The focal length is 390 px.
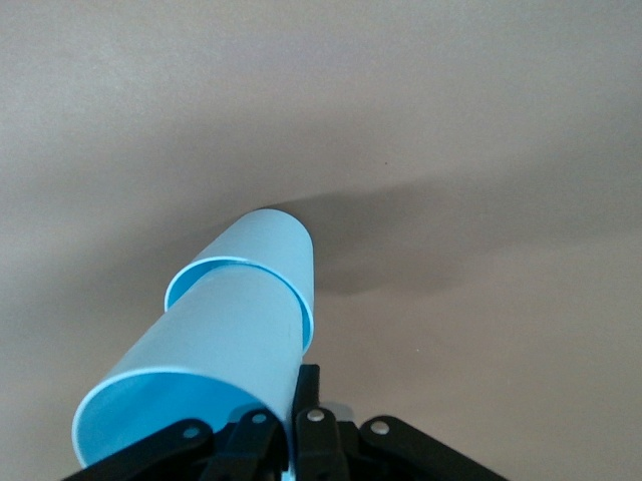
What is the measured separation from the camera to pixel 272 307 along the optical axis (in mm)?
150

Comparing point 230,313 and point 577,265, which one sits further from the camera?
point 577,265

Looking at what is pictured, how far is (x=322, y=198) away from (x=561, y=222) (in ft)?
0.493

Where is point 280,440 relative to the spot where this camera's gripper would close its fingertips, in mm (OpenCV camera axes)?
(-2, 1, -47)

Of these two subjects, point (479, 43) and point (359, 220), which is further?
point (359, 220)

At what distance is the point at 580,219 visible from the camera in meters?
0.238

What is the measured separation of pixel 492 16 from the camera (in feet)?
0.638

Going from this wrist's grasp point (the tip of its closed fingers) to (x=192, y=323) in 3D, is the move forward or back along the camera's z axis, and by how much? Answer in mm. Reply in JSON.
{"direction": "back", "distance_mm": 38}

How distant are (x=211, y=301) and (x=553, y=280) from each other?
22.9 cm

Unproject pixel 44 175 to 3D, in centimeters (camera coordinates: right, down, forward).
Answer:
(-18.4, -4.4, 25.3)

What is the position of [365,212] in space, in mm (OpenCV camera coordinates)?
(27, -19, 251)

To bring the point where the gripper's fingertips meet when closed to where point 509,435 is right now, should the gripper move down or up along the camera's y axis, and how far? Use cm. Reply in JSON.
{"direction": "down", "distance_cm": 10.7}

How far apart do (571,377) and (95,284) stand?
1.208 ft

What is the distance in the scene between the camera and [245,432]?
10.9 centimetres

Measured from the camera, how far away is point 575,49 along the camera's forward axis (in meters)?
0.197

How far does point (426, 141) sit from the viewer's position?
0.226 meters

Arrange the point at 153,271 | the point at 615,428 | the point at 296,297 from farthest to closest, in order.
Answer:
the point at 615,428 > the point at 153,271 > the point at 296,297

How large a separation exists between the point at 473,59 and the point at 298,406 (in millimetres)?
191

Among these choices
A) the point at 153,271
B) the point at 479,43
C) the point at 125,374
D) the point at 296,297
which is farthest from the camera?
the point at 153,271

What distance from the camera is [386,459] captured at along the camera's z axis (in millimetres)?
101

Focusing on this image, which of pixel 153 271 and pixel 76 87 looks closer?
pixel 76 87

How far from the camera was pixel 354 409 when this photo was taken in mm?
331

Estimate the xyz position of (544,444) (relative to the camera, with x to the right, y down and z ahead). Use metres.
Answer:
(0.191, 0.175, 0.332)

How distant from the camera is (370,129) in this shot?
0.743 ft

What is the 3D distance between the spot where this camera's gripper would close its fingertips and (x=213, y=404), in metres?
0.040

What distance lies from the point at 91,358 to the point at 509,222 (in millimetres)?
336

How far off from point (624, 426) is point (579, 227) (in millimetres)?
194
